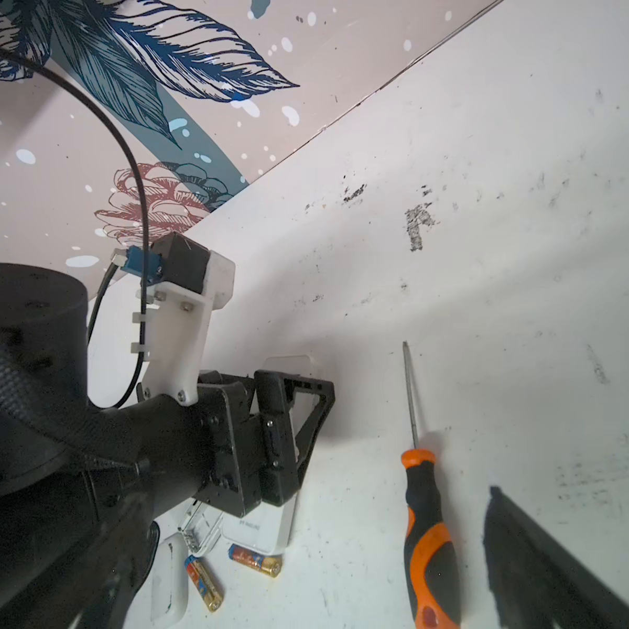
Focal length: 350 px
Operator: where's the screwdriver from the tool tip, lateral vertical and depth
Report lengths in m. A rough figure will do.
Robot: Right: 0.06 meters, down: 0.09 meters, forward: 0.04 meters
